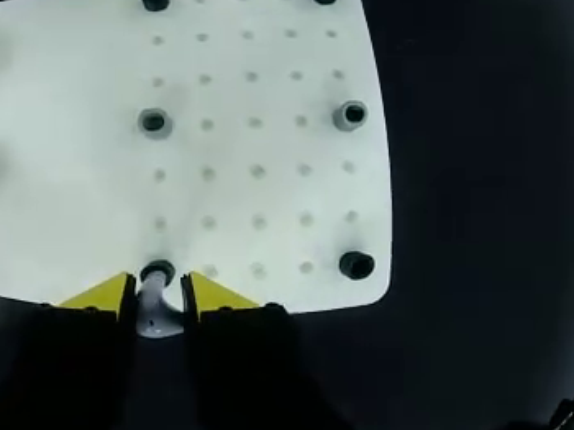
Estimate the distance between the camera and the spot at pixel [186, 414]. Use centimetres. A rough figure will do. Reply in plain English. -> Along the camera's viewing axis, the spot at pixel [186, 414] is 15 centimeters out.
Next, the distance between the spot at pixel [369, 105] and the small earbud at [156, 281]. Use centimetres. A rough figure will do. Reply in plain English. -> The Euclidean distance from the spot at pixel [369, 105] to the small earbud at [156, 281] measures 11 centimeters.
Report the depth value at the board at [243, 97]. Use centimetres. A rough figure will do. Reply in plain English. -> Measured from the camera, the board at [243, 97] is 14 centimeters away.
